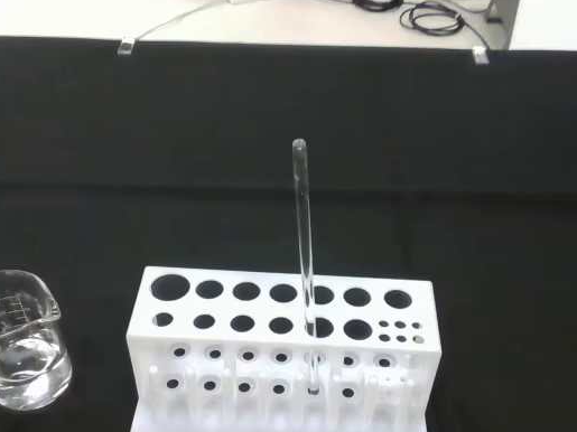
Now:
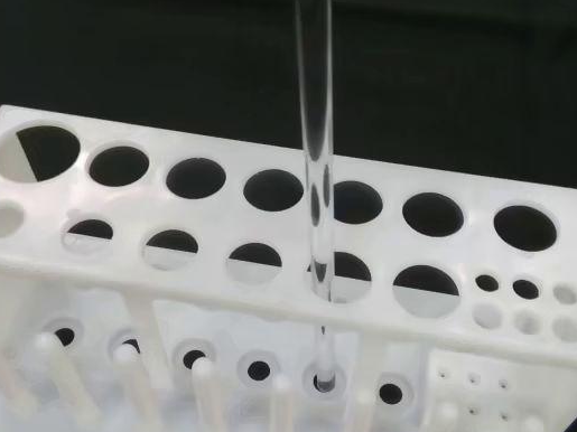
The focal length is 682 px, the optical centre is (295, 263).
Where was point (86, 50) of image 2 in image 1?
[148, 228]
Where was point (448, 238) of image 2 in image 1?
[365, 307]
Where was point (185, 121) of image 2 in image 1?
[214, 263]
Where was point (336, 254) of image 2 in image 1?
[316, 319]
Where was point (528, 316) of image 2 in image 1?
[402, 335]
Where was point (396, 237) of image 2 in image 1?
[341, 308]
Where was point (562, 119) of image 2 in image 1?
[424, 243]
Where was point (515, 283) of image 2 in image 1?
[395, 323]
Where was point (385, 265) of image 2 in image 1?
[339, 321]
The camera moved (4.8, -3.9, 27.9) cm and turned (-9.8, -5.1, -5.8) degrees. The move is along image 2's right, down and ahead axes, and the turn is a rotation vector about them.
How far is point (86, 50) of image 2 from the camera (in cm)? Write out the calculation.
Same point in image 1: (148, 228)
Lens distortion: small
Without the rotation = (148, 228) rotated by (9.8, 5.1, 5.8) degrees = (218, 98)
Parallax in x = 218 - 86 = 132 px
Pixels from centre = 218 - 295 = -77 px
Depth = (focal length * move right - pixels from centre * move ahead) / parallax = (682 * 4.8 - (-77) * 27.9) / 132 = (3273.6 - (-2148.3)) / 132 = 5421.9 / 132 = 41.1 cm
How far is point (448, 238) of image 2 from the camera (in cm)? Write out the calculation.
Same point in image 1: (365, 307)
Lens distortion: small
Without the rotation = (365, 307) rotated by (9.8, 5.1, 5.8) degrees = (428, 200)
Parallax in y = 200 - 238 = -38 px
Pixels from centre = 200 - 263 = -63 px
Depth = (focal length * move down - pixels from centre * move ahead) / parallax = (682 * (-3.9) - (-63) * 27.9) / (-38) = (-2659.8 - (-1757.7)) / (-38) = -902.1 / (-38) = 23.7 cm
